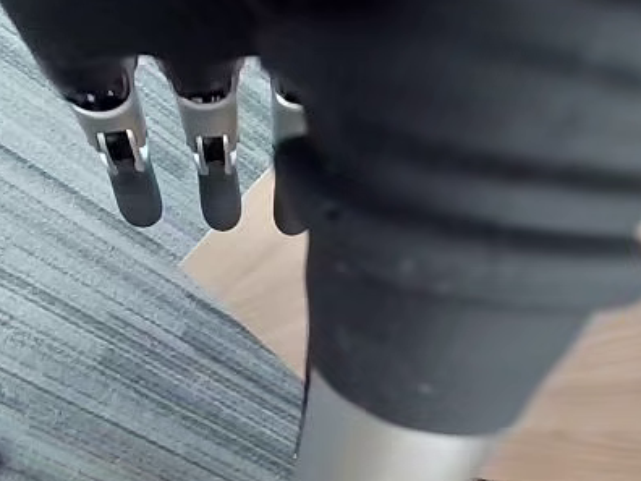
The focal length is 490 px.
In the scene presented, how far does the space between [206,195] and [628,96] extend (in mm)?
147

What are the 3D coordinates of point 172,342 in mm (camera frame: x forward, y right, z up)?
(615, -192, -132)

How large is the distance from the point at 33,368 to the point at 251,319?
25.7 cm

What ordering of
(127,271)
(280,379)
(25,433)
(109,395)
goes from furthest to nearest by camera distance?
(280,379) → (127,271) → (109,395) → (25,433)

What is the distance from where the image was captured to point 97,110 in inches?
4.47

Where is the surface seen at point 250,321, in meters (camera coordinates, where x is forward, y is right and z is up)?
(0.604, -0.088, -0.102)

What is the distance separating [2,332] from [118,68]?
547mm

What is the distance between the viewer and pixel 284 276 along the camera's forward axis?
48.7 centimetres

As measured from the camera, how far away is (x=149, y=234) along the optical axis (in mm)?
650

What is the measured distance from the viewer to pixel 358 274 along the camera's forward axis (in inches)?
1.92

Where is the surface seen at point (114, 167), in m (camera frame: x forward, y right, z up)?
(0.145, -0.061, 0.021)

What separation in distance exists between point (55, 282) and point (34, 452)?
19.6cm

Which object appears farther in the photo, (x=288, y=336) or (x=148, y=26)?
(x=288, y=336)

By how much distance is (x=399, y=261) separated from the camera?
4.6 cm

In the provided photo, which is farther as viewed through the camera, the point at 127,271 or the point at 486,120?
the point at 127,271

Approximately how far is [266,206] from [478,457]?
1.225 ft

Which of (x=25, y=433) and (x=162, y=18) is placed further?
(x=25, y=433)

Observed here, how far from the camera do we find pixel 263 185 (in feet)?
1.34

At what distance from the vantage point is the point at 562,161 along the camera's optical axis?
0.04m

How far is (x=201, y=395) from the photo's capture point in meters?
0.61

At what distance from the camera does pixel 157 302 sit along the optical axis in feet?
2.04

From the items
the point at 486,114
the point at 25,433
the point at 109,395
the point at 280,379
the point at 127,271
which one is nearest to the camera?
the point at 486,114

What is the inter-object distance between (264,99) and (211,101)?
0.73 m
